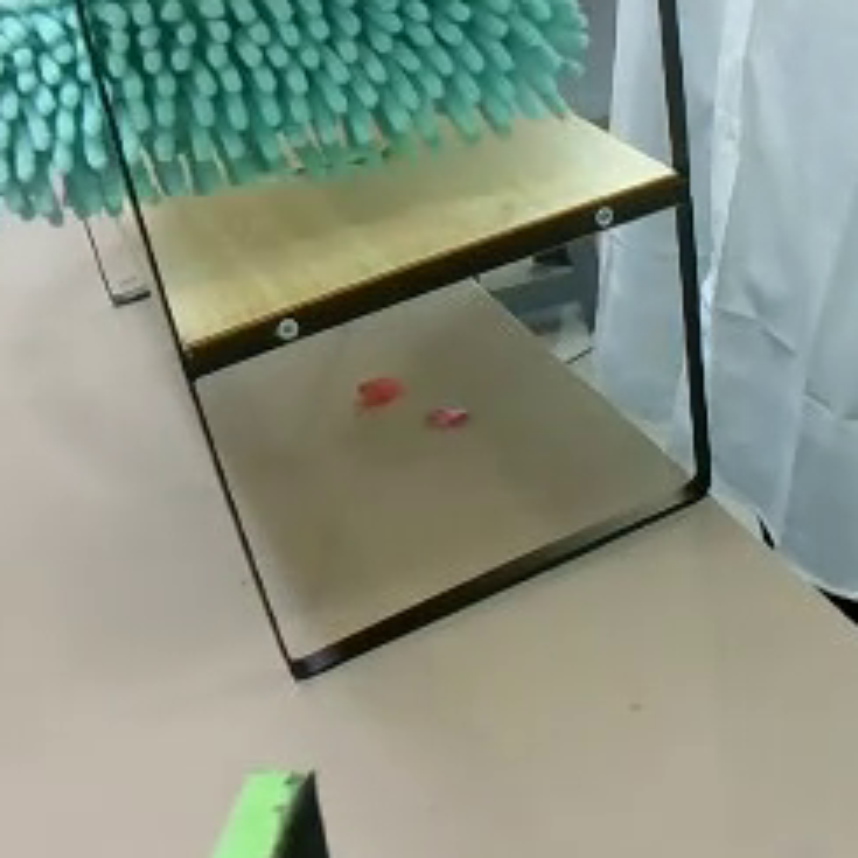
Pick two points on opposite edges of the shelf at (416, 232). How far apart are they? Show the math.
Physical size ≈ 20.1 cm
Opposite edges: (168, 287), (674, 175)
Size in the image = sqrt((674 - 168)^2 + (287 - 175)^2) = 518 px
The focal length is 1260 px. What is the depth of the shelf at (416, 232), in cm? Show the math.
Distance from the camera = focal length * physical size / size in the image = 1260 * 20.1 / 518 = 48.9 cm
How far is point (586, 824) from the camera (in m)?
0.436
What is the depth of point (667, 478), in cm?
59.8
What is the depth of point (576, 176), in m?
0.494
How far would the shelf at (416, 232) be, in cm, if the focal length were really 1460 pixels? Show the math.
Distance from the camera = focal length * physical size / size in the image = 1460 * 20.1 / 518 = 56.7 cm
